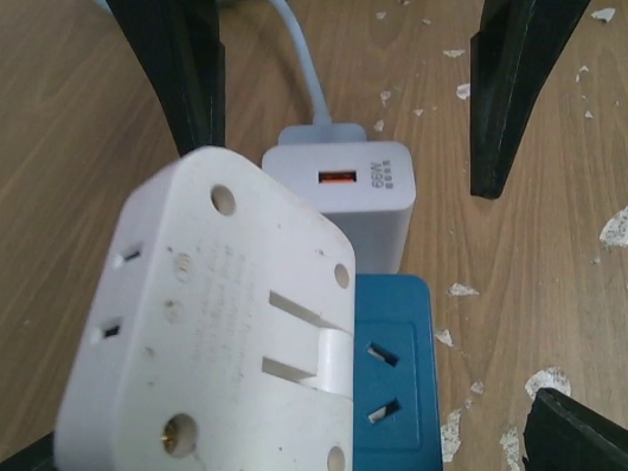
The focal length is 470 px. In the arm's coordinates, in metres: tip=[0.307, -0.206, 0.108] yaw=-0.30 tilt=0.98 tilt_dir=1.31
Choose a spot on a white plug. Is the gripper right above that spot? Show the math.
White plug: at (216, 357)
Going straight down, the gripper lands at: (334, 421)
Offset right in the image: about -0.016 m
Offset up in the image: about 0.004 m
Image right, in the arm's axes = (cos(yaw), sin(yaw)) = (cos(-0.30), sin(-0.30)) = (0.955, -0.296)
Image up, in the arm's axes = (-sin(yaw), cos(yaw)) = (0.296, 0.955)
Move = offset right * image right + offset up * image up = -0.016 * (0.955, -0.296) + 0.004 * (0.296, 0.955) = (-0.014, 0.009) m
Target = tip + move = (0.307, -0.206) + (-0.014, 0.009) = (0.293, -0.197) m
Length of the move = sqrt((-0.014)^2 + 0.009^2) = 0.017 m
Lined up (within 0.02 m)? 0.017 < 0.02, so yes
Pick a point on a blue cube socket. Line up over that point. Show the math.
Blue cube socket: at (398, 405)
Going straight down, the gripper lands at: (334, 421)
Offset right in the image: about 0.014 m
Offset up in the image: about 0.005 m
Image right, in the arm's axes = (cos(yaw), sin(yaw)) = (cos(-0.30), sin(-0.30)) = (0.955, -0.296)
Image up, in the arm's axes = (-sin(yaw), cos(yaw)) = (0.296, 0.955)
Move = offset right * image right + offset up * image up = 0.014 * (0.955, -0.296) + 0.005 * (0.296, 0.955) = (0.015, 0.001) m
Target = tip + move = (0.307, -0.206) + (0.015, 0.001) = (0.322, -0.205) m
Length of the move = sqrt(0.015^2 + 0.001^2) = 0.015 m
Lined up to begin with (within 0.02 m)? 0.015 < 0.02, so yes
